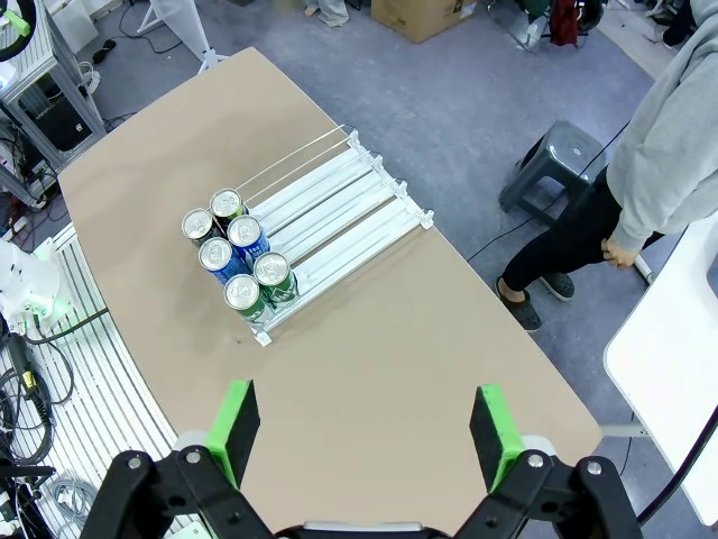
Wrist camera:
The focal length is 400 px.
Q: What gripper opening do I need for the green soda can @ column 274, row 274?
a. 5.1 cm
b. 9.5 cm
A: a
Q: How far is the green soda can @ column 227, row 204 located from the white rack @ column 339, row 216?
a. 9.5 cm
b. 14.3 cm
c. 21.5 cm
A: c
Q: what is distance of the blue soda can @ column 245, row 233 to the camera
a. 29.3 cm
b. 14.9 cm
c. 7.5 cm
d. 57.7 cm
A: d
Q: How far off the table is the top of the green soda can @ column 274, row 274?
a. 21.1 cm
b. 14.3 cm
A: b
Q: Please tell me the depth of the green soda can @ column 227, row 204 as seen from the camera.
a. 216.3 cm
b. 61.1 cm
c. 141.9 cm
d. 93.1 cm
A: b
